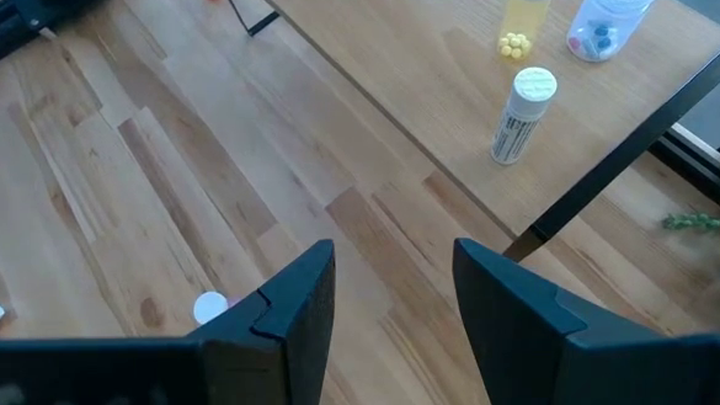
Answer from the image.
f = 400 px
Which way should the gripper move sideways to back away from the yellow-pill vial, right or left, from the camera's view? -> Left.
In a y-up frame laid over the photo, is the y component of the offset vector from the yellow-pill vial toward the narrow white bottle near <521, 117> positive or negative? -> Negative.
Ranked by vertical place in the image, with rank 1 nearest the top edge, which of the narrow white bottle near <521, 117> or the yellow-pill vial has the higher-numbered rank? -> The narrow white bottle.
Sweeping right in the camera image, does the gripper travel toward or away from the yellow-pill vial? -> Toward.
